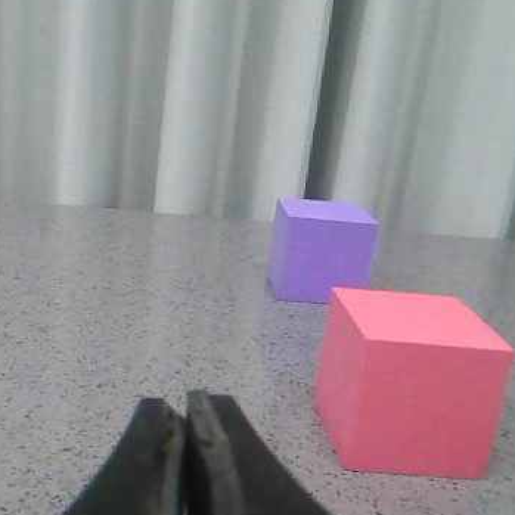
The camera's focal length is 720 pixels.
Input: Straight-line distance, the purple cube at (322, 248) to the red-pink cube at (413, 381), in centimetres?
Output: 20.4 cm
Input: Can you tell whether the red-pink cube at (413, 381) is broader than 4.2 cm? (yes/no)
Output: yes
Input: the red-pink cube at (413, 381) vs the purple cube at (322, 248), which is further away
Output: the purple cube
